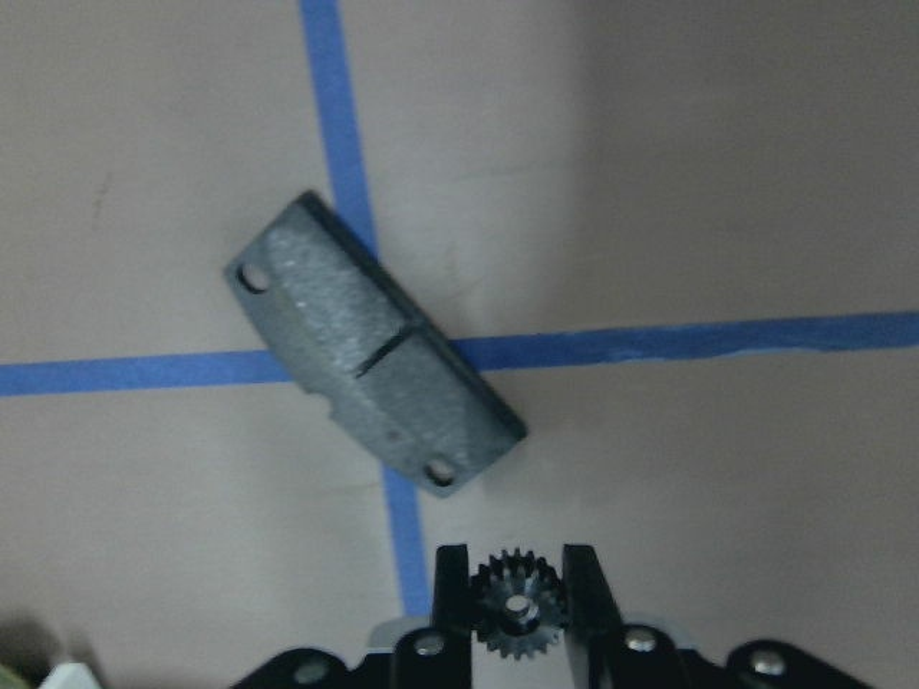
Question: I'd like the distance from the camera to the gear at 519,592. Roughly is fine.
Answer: Close to 0.14 meters.

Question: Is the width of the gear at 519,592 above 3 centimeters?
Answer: no

